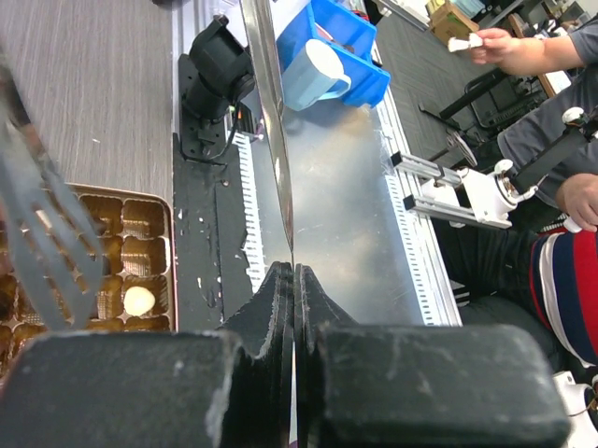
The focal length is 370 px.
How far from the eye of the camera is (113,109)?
489 millimetres

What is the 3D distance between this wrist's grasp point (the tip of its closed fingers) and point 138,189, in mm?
380

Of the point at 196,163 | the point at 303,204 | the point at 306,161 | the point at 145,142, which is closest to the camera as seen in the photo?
the point at 145,142

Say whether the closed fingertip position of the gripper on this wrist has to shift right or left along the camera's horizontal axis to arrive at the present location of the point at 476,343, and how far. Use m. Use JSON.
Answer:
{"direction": "right", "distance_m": 0.020}

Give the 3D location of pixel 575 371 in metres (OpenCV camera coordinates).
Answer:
(0.717, 0.380, 0.945)

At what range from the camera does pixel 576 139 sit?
732 millimetres

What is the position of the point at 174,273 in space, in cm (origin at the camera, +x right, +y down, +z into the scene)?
(-13.4, 5.0, 39.0)

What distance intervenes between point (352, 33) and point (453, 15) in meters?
4.003

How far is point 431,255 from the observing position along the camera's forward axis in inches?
31.41

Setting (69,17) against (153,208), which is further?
(69,17)

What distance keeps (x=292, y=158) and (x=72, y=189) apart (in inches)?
14.58

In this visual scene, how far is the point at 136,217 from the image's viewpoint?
16.81 inches

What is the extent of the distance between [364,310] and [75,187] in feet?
1.492

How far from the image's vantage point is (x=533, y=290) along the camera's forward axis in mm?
992

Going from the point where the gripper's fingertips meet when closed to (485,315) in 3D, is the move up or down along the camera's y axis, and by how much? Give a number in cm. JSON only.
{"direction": "down", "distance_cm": 20.5}

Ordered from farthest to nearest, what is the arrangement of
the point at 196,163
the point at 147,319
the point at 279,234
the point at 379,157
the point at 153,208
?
1. the point at 379,157
2. the point at 279,234
3. the point at 196,163
4. the point at 153,208
5. the point at 147,319

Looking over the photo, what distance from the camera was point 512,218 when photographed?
3.614 ft

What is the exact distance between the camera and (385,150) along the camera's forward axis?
859 mm

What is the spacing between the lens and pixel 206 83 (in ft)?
1.672

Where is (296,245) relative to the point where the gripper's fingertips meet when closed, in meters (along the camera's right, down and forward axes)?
(-0.002, 0.012, 0.433)

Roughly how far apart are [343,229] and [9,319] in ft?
1.591

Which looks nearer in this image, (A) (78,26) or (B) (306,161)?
(A) (78,26)

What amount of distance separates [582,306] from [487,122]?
11.018ft

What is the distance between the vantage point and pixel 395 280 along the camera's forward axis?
693 millimetres

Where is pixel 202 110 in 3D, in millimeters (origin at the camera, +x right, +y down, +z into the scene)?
(-144, -171, 540)

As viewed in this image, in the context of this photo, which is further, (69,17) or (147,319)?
(69,17)
